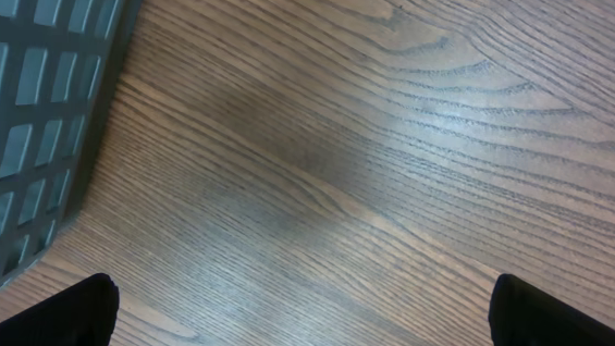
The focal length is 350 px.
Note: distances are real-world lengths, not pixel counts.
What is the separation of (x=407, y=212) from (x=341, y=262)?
61 mm

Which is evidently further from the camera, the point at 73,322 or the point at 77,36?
the point at 77,36

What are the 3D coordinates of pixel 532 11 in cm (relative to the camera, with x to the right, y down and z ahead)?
(14.1, -10.1, 22.2)

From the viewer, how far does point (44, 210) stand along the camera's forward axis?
20.9 centimetres

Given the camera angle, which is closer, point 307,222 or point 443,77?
point 443,77

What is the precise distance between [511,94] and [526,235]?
3.90 inches

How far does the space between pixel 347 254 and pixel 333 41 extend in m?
0.150

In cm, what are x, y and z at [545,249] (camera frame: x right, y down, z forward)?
(16.7, 5.4, 25.1)

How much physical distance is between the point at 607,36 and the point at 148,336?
1.295ft

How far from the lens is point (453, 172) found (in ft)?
0.804

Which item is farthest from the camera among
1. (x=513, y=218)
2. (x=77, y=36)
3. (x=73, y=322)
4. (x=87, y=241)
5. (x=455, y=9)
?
(x=87, y=241)

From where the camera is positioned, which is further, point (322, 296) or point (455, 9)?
point (322, 296)

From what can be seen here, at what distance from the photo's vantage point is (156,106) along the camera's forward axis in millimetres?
250

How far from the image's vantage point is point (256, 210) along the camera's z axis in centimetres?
26.1

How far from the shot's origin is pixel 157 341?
29.1 cm

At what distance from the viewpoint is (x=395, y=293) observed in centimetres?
26.6

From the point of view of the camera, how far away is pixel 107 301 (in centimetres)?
9.0

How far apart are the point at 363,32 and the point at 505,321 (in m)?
0.193

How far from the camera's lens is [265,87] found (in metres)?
0.243

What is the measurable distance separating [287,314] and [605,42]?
0.284 m

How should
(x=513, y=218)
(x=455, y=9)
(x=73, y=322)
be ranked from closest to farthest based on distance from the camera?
(x=73, y=322)
(x=455, y=9)
(x=513, y=218)

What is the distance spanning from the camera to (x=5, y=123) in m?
0.149

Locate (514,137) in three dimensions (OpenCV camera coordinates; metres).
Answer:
(0.138, -0.024, 0.238)
